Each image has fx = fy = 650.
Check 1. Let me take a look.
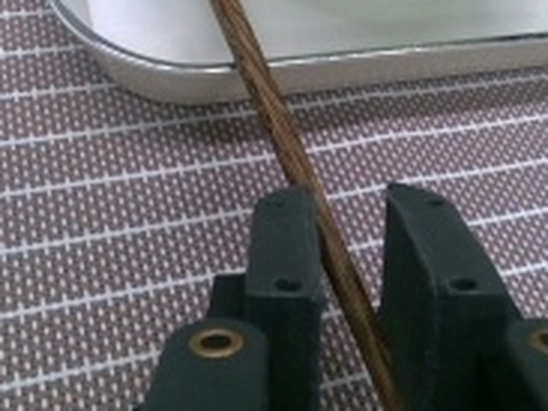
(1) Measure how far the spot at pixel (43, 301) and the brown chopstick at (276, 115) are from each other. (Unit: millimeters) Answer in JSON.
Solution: {"answer_mm": 54}
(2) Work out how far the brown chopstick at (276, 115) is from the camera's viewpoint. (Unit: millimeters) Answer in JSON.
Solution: {"answer_mm": 121}
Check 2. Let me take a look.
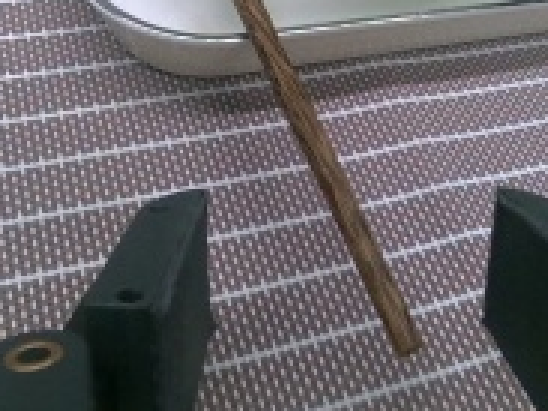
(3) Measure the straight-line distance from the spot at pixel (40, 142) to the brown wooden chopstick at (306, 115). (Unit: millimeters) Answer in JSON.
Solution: {"answer_mm": 64}
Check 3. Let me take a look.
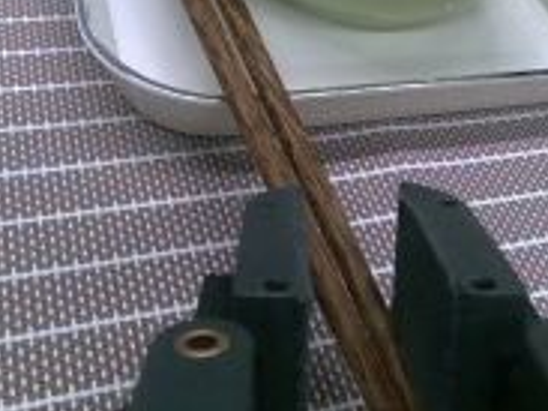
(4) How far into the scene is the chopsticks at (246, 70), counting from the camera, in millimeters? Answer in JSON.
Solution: {"answer_mm": 137}
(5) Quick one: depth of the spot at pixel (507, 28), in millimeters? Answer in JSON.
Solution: {"answer_mm": 195}
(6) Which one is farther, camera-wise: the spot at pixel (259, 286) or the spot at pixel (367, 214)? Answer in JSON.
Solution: {"answer": "spot at pixel (367, 214)"}
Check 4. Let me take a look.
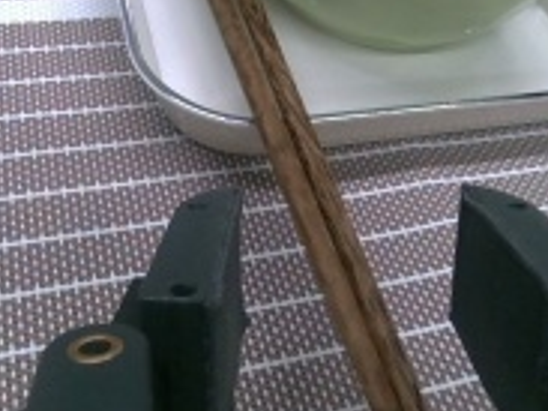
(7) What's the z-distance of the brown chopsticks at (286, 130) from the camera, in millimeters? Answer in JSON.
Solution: {"answer_mm": 137}
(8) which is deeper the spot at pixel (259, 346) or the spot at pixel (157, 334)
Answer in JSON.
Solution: {"answer": "spot at pixel (259, 346)"}
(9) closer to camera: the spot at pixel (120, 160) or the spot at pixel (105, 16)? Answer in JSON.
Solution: {"answer": "spot at pixel (120, 160)"}
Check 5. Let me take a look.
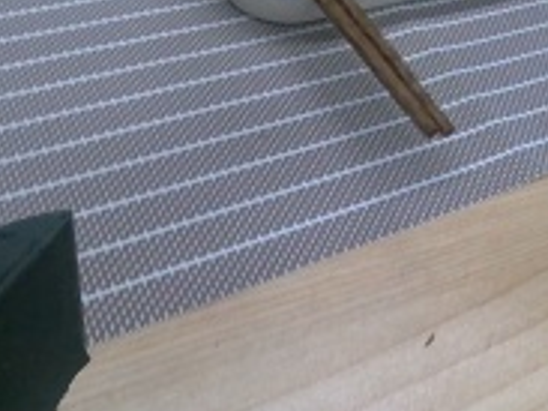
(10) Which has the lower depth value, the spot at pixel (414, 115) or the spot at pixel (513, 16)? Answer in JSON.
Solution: {"answer": "spot at pixel (414, 115)"}
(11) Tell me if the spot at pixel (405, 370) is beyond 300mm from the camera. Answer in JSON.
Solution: {"answer": false}
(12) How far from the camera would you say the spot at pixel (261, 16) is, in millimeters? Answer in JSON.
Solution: {"answer_mm": 234}
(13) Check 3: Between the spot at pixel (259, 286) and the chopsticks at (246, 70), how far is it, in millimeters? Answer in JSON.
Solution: {"answer_mm": 72}
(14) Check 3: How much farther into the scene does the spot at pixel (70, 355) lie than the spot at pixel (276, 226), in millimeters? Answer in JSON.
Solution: {"answer_mm": 27}
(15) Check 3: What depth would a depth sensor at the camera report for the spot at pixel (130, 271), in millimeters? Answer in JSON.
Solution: {"answer_mm": 129}
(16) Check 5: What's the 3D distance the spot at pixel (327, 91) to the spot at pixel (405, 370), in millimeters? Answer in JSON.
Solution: {"answer_mm": 99}
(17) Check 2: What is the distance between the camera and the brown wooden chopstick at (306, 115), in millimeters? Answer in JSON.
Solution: {"answer_mm": 105}
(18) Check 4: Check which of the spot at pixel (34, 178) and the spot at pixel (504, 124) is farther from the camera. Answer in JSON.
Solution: {"answer": "spot at pixel (504, 124)"}
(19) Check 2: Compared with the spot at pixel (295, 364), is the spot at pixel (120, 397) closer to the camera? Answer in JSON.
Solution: {"answer": true}
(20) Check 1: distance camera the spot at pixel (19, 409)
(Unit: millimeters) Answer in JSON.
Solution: {"answer_mm": 107}
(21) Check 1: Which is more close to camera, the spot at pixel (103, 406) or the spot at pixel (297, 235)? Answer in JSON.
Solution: {"answer": "spot at pixel (297, 235)"}
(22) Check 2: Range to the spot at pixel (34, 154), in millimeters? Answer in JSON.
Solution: {"answer_mm": 137}
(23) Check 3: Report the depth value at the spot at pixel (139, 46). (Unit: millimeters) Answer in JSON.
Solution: {"answer_mm": 165}
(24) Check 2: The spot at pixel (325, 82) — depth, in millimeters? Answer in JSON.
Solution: {"answer_mm": 159}
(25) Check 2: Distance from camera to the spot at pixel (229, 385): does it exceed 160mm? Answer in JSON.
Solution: {"answer": false}
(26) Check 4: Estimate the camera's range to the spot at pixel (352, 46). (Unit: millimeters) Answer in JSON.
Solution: {"answer_mm": 194}
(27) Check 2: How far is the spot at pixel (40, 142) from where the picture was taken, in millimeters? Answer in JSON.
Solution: {"answer_mm": 139}
